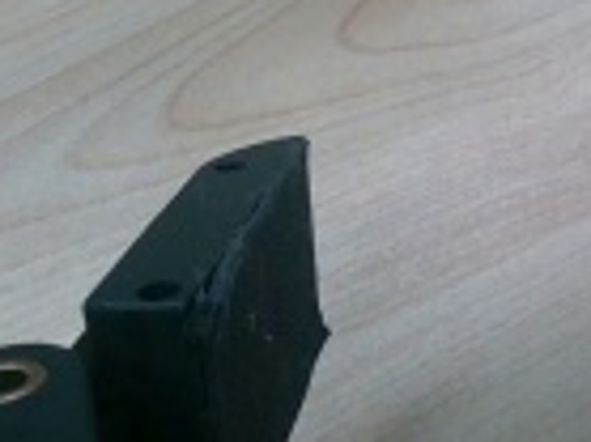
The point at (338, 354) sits one hundred twenty-three millimetres from the camera.
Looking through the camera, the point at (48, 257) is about one hundred thirty-nine millimetres away.
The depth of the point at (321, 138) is one hundred forty-two millimetres.
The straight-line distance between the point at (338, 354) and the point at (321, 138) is thirty-five millimetres.
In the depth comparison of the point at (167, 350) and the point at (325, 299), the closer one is the point at (167, 350).
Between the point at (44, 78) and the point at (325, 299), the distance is sixty-one millimetres.
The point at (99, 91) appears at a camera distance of one hundred fifty-four millimetres.
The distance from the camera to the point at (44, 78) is one hundred fifty-seven millimetres.
